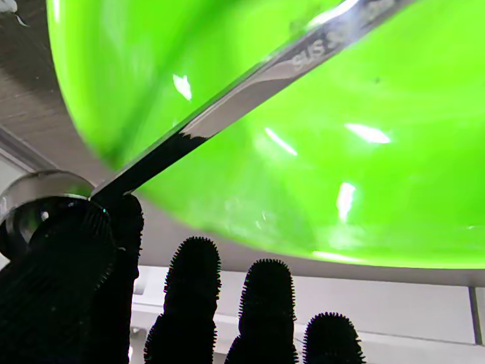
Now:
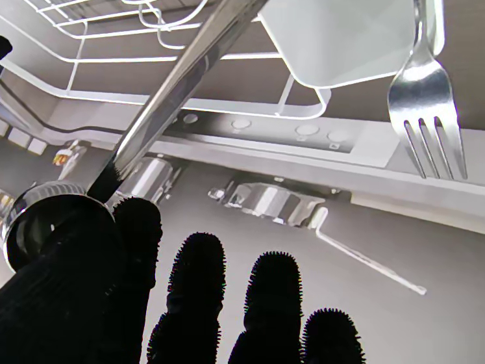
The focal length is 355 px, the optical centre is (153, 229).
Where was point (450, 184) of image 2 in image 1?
hidden
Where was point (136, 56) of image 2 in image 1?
out of view
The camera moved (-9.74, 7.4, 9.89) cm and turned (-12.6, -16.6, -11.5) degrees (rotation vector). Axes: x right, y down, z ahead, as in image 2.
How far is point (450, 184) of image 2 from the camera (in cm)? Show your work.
Same point in image 1: hidden, so can't triangulate
Depth by eye: about 32.8 cm
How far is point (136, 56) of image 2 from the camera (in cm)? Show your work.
Same point in image 1: out of view, so can't triangulate
Depth by eye: about 43.5 cm
